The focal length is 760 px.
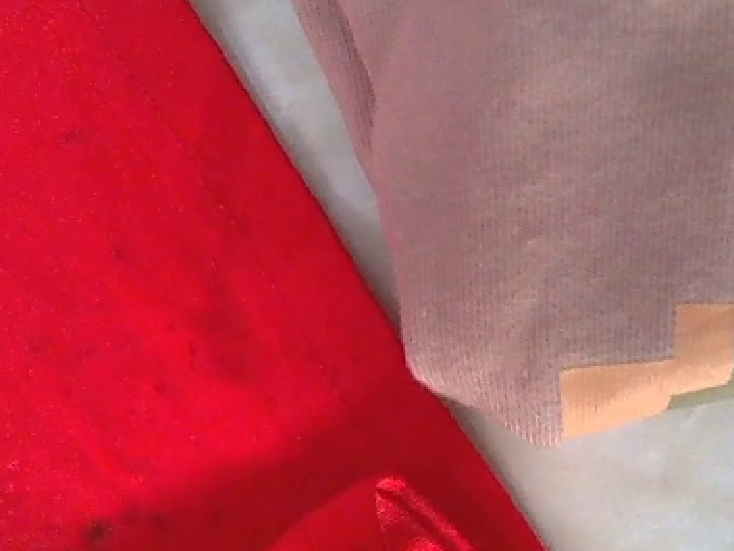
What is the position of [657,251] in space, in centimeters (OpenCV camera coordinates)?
(3.2, -0.3, 8.4)

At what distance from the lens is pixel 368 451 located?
0.122 m

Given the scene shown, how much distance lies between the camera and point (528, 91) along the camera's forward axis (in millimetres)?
82

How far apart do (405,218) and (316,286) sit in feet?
0.100

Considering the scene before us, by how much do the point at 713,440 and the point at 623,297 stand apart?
43mm

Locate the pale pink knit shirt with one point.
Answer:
(623, 99)

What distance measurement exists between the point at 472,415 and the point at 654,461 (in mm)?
29

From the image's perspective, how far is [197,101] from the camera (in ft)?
0.389

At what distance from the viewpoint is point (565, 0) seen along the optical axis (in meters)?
0.077

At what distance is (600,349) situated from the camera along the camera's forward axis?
0.091 m

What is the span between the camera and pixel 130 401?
0.128 meters

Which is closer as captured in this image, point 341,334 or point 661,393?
point 661,393

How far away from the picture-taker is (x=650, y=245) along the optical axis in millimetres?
84

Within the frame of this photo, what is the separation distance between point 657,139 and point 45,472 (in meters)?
0.113

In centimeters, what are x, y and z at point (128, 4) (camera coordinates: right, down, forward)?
(-3.7, -4.1, 11.8)

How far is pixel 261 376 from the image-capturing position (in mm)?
123

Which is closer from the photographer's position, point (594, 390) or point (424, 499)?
point (594, 390)
